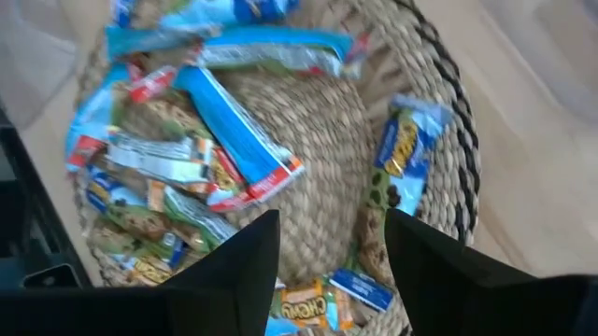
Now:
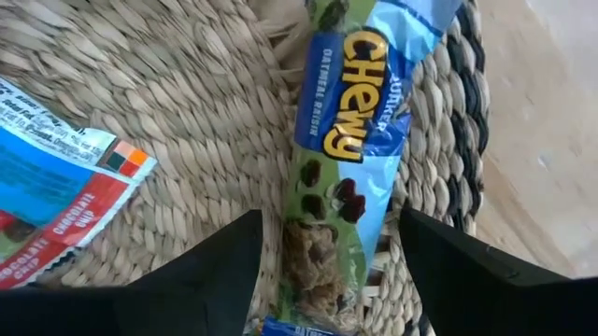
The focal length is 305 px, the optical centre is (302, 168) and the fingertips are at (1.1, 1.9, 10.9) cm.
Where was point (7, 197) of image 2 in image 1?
[245, 167]
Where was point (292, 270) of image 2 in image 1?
[358, 232]
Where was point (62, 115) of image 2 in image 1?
[271, 140]
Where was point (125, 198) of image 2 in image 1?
[286, 182]
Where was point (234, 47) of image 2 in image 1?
[353, 121]
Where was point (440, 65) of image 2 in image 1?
[453, 142]
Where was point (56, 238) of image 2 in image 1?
[252, 192]
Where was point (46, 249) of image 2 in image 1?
[247, 197]
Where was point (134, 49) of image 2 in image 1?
[309, 117]
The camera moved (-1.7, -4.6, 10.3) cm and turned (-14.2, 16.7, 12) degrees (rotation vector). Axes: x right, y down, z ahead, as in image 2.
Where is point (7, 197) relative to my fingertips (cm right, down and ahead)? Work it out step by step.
Match in image 1: (245, 167)
Lens distortion: small
Without the rotation = (245, 167) rotated by (14.2, -16.7, -12) degrees = (134, 110)
Shift in x = 134 - 7 = 127 px
Pixels from centre = 134 - 302 = -168 px
Depth = (focal length × move right - pixels from centre × move ahead) / shift = (305 × (-1.7) - (-168) × 10.3) / 127 = (-518.5 - (-1730.4)) / 127 = 1211.9 / 127 = 9.5 cm
Right of the camera ≈ -9.4 cm
Down from the camera ≈ 0.9 cm
Offset = (right, down, depth) - fingertips = (-9.4, 0.9, 9.5) - (1.1, 1.9, 10.9) = (-10.5, -1.0, -1.4) cm
Between the fingers? no
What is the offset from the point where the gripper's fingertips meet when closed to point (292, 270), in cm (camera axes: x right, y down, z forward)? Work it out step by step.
Match in image 1: (358, 232)
Lens distortion: small
Without the rotation = (358, 232) rotated by (14.2, -16.7, -12) degrees = (272, 152)
Shift in y = 152 - 270 = -118 px
Pixels from centre = 152 - 168 = -16 px
Depth = (focal length × move down - pixels from centre × move ahead) / shift = (305 × (-4.6) - (-16) × 10.3) / (-118) = (-1403 - (-164.8)) / (-118) = -1238.2 / (-118) = 10.5 cm
Right of the camera = (x - centre x) × depth / focal length = (292 - 302) × 10.5 / 305 = -0.3 cm
Down from the camera = (y - centre y) × depth / focal length = (270 - 168) × 10.5 / 305 = 3.5 cm
Offset = (right, down, depth) - fingertips = (-0.3, 3.5, 10.5) - (1.1, 1.9, 10.9) = (-1.4, 1.6, -0.4) cm
Between the fingers? maybe
